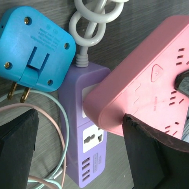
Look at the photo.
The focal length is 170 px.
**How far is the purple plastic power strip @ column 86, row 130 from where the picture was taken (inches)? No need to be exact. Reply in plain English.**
Close to 7 in.

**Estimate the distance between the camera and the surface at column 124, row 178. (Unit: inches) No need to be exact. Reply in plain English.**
Roughly 16 in from the viewpoint.

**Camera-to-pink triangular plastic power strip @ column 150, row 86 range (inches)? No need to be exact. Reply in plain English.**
Approximately 6 in.

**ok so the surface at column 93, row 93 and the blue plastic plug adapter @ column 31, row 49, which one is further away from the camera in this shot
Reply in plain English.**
Farther: the surface at column 93, row 93

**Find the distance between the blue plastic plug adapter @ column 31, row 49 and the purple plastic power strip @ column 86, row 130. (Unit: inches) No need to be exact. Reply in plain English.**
Straight line: 4 in.

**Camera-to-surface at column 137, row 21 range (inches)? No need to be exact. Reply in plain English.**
The surface at column 137, row 21 sits about 9 in away.

